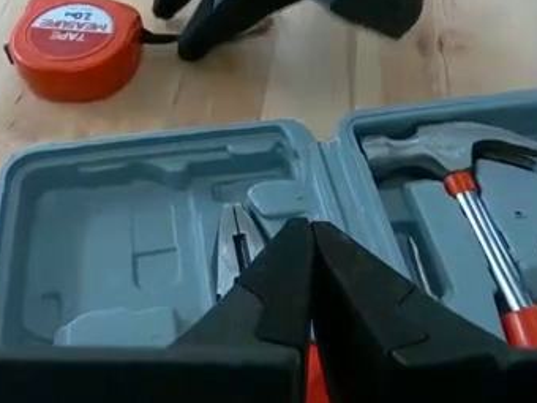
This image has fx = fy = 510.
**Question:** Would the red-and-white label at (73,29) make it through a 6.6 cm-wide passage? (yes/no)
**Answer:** Yes

